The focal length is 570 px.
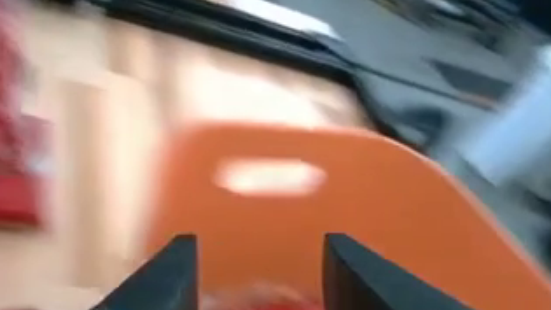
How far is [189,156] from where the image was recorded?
10.04 inches

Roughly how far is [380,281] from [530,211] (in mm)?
2671

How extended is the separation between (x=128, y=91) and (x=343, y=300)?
0.412 meters

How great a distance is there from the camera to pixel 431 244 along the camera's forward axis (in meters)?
0.322

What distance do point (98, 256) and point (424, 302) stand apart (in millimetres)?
279

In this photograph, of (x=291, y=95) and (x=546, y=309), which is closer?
(x=546, y=309)

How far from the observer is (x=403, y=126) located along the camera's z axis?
613 mm

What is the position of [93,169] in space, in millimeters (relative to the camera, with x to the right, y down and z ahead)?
(-127, 10, 380)

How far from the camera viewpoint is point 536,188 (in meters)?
2.719

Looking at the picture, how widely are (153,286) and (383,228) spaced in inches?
10.62

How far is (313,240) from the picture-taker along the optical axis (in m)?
0.343

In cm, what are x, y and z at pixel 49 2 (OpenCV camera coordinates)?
(-22.0, -14.8, 52.7)

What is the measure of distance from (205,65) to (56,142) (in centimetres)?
21.9

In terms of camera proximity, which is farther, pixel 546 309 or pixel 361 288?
pixel 546 309

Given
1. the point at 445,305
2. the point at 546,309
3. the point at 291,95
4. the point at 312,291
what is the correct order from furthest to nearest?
the point at 291,95 → the point at 312,291 → the point at 546,309 → the point at 445,305

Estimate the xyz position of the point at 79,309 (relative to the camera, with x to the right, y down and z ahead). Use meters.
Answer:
(-0.104, 0.082, 0.290)

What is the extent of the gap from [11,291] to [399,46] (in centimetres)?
345.3

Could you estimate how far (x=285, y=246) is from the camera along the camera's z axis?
0.337 metres

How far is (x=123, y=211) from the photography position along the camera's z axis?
0.364 meters

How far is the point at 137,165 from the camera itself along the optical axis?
1.332 feet

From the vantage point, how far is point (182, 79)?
527 millimetres

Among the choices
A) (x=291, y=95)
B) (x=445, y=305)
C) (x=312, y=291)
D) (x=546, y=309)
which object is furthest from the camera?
(x=291, y=95)
